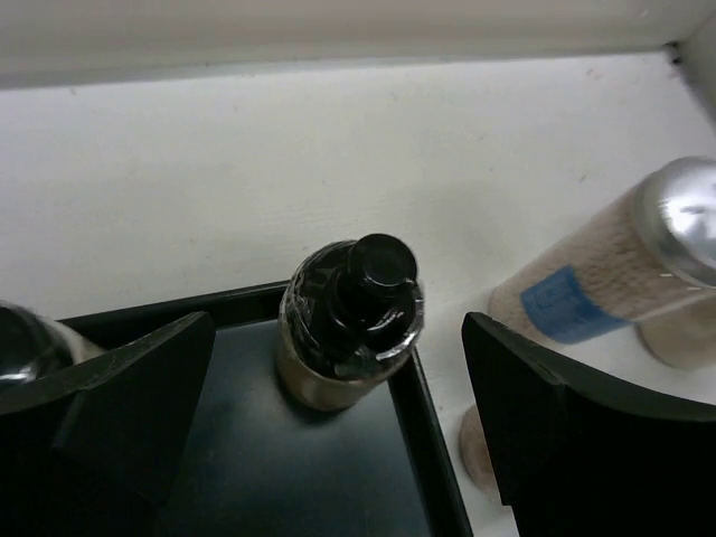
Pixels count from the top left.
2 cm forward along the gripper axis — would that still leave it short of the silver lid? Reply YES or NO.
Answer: YES
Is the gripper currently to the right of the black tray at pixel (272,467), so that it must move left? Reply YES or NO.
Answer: YES
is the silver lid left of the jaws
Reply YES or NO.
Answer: NO
